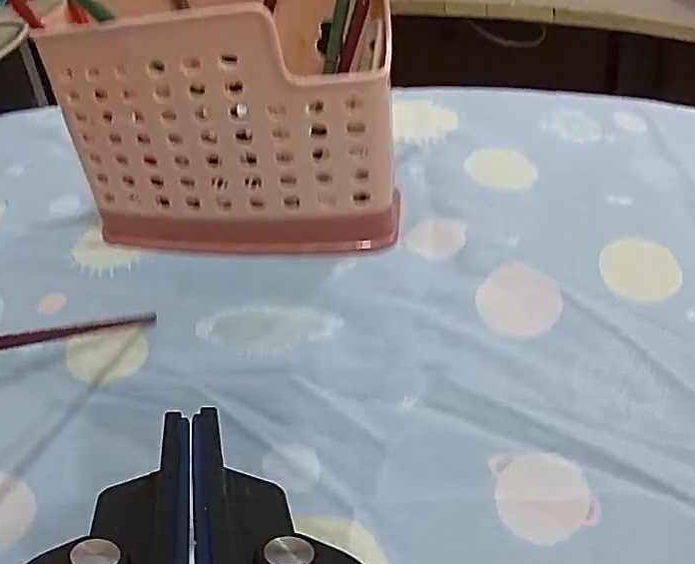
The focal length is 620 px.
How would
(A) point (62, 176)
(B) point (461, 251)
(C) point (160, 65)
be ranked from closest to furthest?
(C) point (160, 65) < (B) point (461, 251) < (A) point (62, 176)

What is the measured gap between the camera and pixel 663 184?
0.384 meters

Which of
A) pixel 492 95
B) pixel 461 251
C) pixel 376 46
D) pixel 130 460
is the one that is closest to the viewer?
pixel 130 460

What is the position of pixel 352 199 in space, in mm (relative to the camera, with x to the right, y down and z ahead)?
(4, -44, 333)

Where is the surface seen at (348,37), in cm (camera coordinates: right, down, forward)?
(0.5, -12.7, 30.9)

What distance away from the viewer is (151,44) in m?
0.271

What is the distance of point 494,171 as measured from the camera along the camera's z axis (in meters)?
0.400

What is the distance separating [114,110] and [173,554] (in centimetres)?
27.8

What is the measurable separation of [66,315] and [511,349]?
0.786 ft

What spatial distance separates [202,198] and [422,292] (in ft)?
0.429

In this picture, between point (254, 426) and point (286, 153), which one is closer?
point (254, 426)

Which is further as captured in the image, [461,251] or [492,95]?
[492,95]

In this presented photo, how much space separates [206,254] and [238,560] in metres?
0.291

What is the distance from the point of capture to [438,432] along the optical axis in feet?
0.857

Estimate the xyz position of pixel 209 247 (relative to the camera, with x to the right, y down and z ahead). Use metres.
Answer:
(-0.080, -0.020, 0.355)

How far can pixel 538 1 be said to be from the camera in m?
0.581

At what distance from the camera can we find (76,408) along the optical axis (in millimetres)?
275

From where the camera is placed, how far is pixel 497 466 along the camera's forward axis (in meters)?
0.247

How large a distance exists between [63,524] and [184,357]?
10.3 cm

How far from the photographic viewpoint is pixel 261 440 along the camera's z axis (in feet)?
0.859

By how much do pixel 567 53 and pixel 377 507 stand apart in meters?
0.642

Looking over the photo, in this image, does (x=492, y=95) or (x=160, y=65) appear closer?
(x=160, y=65)

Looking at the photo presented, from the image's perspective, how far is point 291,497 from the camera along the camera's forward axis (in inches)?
9.50
